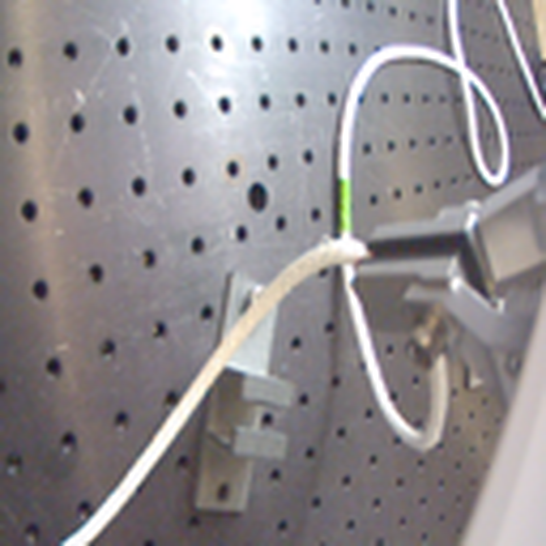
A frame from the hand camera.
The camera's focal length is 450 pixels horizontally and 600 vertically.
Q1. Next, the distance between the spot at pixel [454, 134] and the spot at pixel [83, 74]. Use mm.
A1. ~275 millimeters

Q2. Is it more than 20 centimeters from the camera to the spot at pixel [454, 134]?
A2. yep

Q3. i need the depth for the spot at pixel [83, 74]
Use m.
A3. ~0.170 meters

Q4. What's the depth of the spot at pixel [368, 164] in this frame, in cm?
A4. ~27.0 centimeters

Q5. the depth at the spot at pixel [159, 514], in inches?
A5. ~7.5 inches

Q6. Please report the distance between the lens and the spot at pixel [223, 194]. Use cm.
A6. ~21.1 centimeters

